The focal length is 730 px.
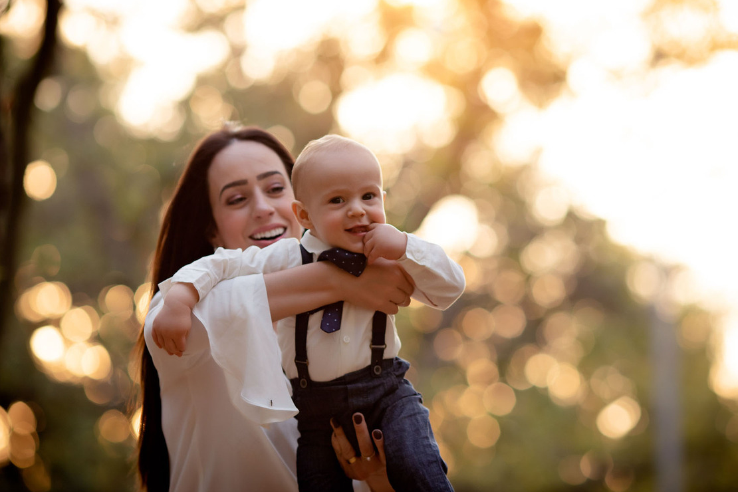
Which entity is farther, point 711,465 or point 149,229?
point 711,465

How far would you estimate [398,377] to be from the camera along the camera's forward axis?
8.22ft

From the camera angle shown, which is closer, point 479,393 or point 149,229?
point 149,229

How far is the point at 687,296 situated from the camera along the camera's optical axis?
18.0m

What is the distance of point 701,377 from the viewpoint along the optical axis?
18.3 m

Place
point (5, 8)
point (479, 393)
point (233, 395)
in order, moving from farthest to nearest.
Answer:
point (479, 393)
point (5, 8)
point (233, 395)

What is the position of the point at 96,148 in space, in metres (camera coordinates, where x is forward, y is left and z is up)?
(12.40, 4.67, 1.67)

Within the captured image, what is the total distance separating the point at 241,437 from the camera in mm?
2841

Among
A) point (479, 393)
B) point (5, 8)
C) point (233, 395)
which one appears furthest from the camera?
point (479, 393)

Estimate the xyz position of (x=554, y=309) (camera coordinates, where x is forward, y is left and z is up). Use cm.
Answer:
(1696, -427, -146)

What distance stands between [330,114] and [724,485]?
1277cm

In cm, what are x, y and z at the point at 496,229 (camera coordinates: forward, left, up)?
(1479, -257, 33)

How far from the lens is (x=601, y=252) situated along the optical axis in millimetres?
16703

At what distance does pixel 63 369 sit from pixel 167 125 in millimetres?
4738

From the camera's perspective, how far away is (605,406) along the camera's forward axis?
17183 mm

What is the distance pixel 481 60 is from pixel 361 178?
10725 millimetres

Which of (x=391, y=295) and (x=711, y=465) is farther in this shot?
(x=711, y=465)

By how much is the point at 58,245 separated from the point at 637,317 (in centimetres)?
1320

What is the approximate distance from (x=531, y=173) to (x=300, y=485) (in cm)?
1204

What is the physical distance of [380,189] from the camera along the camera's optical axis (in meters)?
2.45

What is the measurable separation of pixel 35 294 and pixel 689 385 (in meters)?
15.0

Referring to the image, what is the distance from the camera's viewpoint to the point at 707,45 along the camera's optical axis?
37.4 feet

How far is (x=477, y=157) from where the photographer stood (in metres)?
13.3
